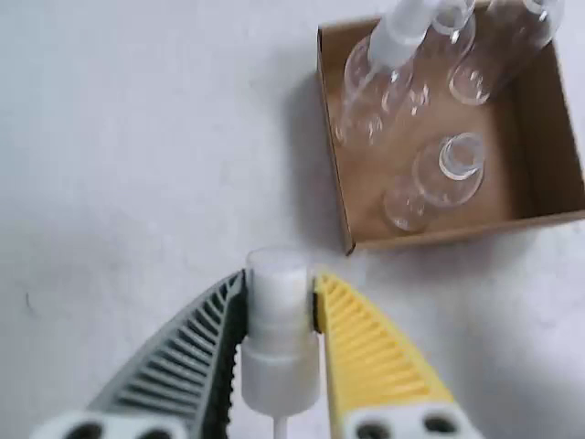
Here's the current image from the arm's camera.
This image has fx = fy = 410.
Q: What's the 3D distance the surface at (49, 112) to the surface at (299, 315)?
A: 33.2 cm
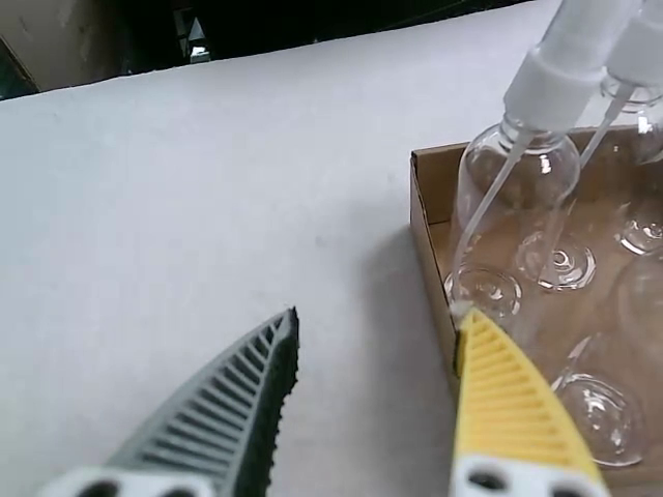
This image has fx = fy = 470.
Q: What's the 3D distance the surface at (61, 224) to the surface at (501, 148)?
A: 26.5 cm
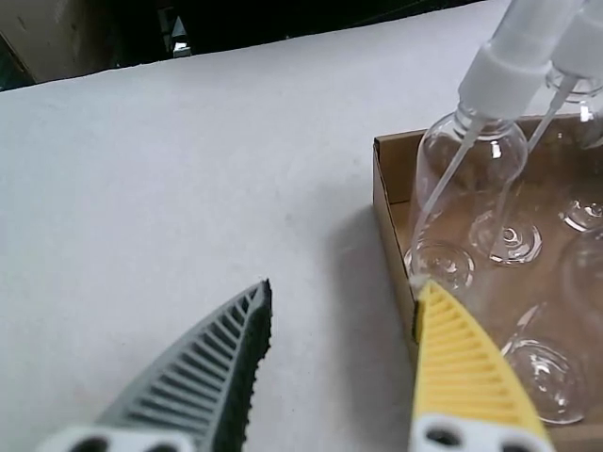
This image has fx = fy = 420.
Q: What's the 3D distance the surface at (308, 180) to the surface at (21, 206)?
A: 20.2 cm
